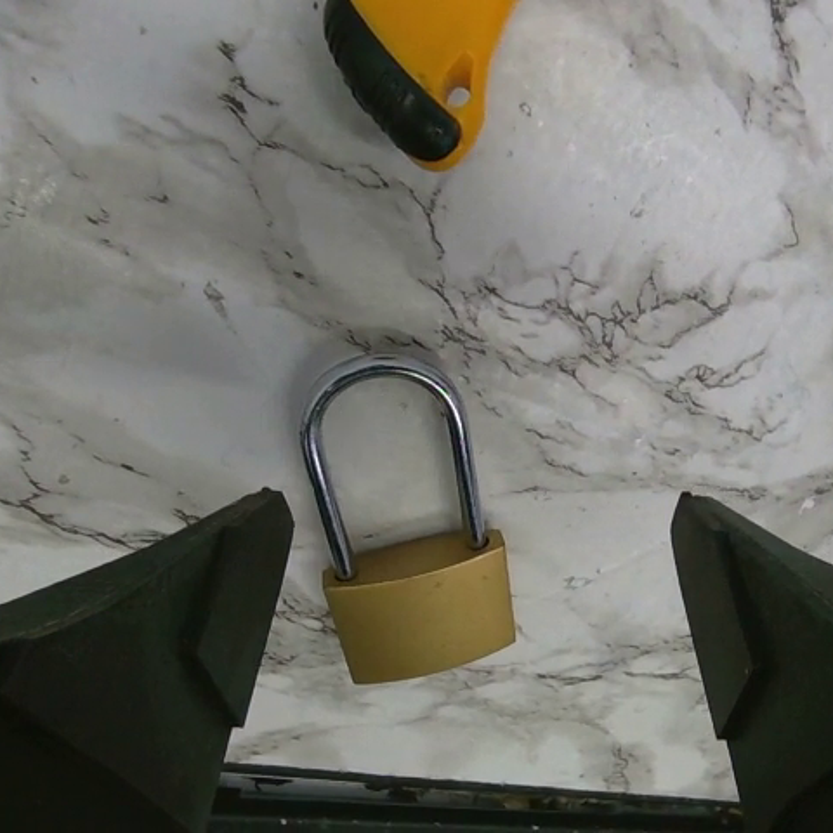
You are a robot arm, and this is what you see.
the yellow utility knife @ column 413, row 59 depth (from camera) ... 13.0 centimeters
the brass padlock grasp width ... 4.5 centimeters
